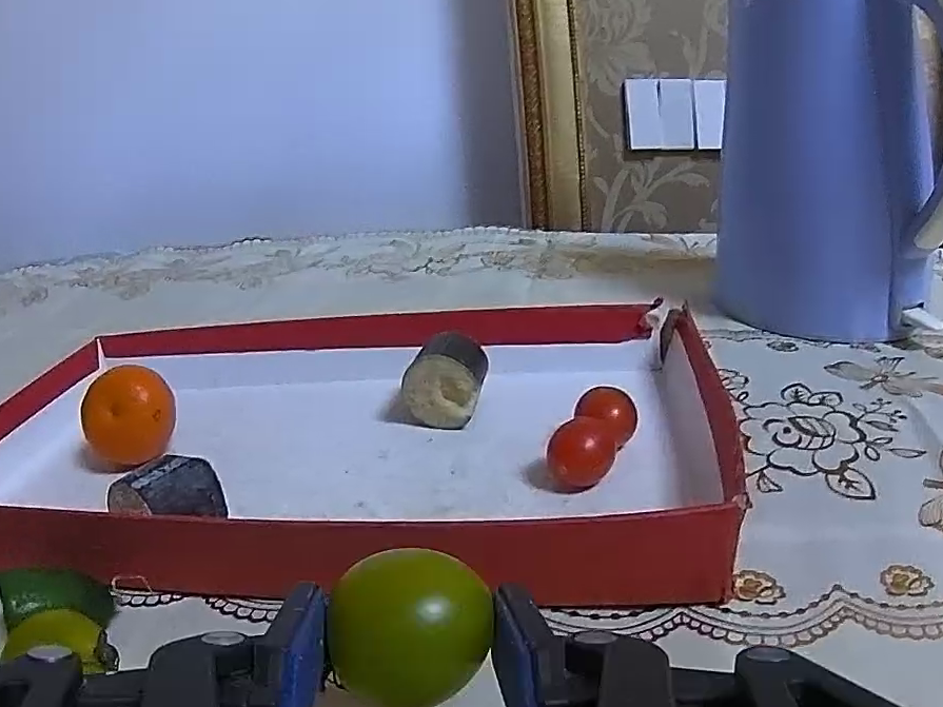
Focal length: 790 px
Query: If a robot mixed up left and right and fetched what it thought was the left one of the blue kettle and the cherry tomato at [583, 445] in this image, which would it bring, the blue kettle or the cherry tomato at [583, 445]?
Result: the blue kettle
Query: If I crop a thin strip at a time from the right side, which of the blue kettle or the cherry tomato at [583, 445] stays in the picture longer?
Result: the cherry tomato
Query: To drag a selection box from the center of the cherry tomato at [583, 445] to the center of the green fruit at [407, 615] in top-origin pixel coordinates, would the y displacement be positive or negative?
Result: positive
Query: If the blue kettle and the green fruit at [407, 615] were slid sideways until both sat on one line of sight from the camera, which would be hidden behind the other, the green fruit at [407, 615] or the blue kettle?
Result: the blue kettle
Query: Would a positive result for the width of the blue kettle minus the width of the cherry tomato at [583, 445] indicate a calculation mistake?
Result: no
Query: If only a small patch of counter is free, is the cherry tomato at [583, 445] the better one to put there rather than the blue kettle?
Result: yes
